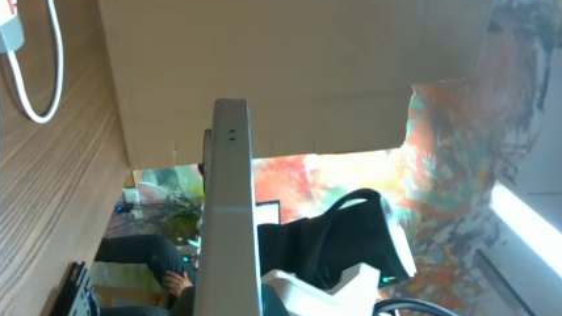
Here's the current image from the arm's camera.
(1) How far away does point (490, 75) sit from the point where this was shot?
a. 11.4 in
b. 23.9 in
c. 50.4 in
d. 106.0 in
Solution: d
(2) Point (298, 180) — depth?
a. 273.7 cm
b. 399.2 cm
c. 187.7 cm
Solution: a
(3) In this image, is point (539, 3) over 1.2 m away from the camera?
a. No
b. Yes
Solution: b
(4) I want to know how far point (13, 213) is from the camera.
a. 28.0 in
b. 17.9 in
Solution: b
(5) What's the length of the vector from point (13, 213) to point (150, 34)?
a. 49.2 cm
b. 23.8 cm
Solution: a
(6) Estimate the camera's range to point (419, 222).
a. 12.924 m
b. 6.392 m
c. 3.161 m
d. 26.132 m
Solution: c
